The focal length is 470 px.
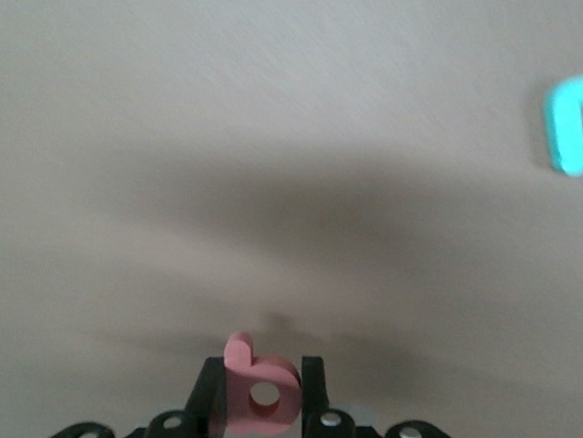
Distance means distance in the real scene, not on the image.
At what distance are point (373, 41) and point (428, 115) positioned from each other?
0.03 meters

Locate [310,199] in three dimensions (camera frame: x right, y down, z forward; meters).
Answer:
(0.007, -0.008, 0.182)

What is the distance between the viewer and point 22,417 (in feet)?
0.69

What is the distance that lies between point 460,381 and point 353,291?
60 millimetres

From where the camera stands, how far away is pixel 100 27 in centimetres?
17.2

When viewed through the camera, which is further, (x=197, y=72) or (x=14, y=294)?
(x=14, y=294)

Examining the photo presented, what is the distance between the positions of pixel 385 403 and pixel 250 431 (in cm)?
7.4

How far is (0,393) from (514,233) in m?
0.23

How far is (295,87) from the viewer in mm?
173

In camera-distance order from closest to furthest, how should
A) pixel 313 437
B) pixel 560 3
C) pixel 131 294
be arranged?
pixel 313 437
pixel 560 3
pixel 131 294

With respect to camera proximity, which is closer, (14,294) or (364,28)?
(364,28)

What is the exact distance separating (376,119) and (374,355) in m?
0.10

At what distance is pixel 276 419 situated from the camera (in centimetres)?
14.8

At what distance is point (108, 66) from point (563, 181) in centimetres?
17.8

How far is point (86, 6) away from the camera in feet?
0.56

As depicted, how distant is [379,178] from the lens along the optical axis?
178 mm

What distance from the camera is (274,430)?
0.15 meters

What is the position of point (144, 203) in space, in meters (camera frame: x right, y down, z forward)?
(-0.059, -0.006, 0.186)

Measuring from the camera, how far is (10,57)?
0.18m

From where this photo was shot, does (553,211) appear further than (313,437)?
Yes

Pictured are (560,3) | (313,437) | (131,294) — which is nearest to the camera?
(313,437)

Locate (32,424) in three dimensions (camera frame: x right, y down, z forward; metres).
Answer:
(-0.118, 0.094, 0.212)

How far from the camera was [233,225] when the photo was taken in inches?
7.33
